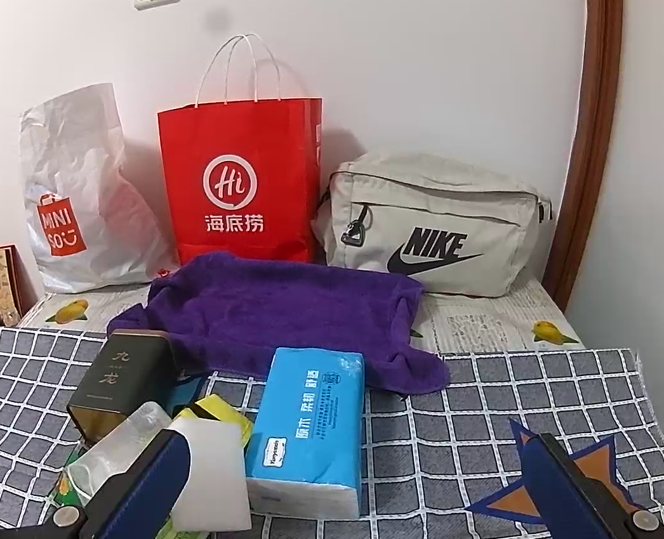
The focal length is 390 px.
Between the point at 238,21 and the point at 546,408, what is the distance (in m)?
0.740

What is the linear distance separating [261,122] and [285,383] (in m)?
0.363

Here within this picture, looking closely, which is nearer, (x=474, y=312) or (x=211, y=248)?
(x=474, y=312)

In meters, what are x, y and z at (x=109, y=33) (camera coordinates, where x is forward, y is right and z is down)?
(0.558, -0.426, -0.467)

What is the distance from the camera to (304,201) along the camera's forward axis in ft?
1.865

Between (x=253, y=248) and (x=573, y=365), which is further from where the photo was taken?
(x=253, y=248)

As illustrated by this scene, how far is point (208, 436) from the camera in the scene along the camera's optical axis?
25.9 cm

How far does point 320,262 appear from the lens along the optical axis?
2.119 feet

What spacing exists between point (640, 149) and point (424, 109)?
0.389 m

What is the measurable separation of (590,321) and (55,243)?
3.182 feet

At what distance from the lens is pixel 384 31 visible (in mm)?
578

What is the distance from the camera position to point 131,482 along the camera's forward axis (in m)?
0.074

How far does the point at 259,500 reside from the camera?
0.261 meters

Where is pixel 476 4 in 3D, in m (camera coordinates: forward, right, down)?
(0.542, 0.240, -0.483)

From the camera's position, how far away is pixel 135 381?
32.7cm

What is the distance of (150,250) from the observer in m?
0.598

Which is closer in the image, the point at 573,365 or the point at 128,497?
the point at 128,497

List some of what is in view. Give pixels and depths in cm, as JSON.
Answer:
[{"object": "blue tissue pack", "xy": [310, 430], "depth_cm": 28.6}, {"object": "purple towel", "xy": [278, 309], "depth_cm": 53.6}]
